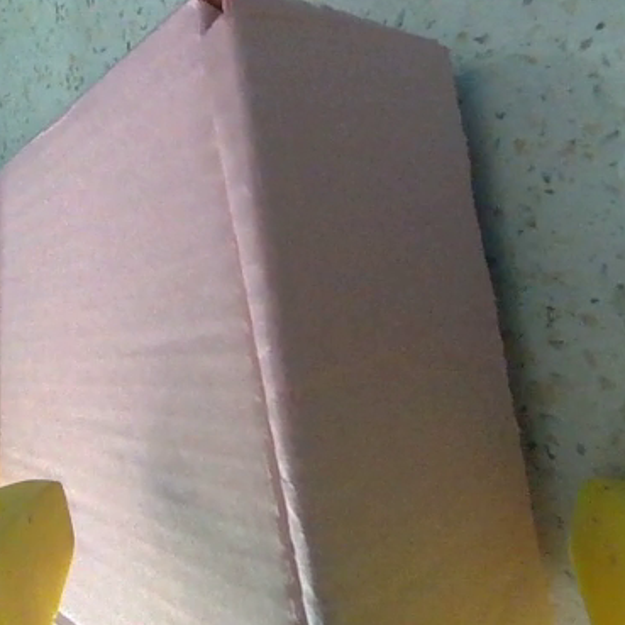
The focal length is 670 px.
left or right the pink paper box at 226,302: Left.
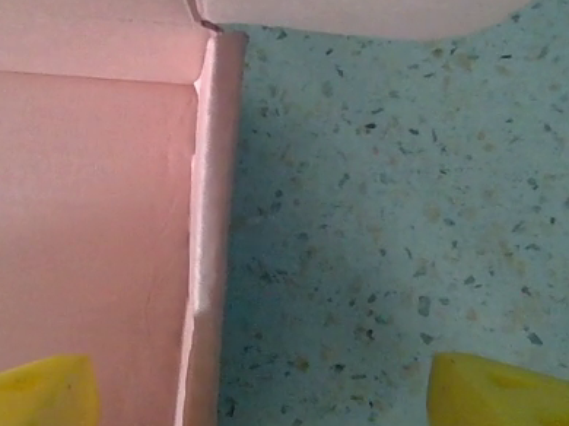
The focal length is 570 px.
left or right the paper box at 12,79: Left.
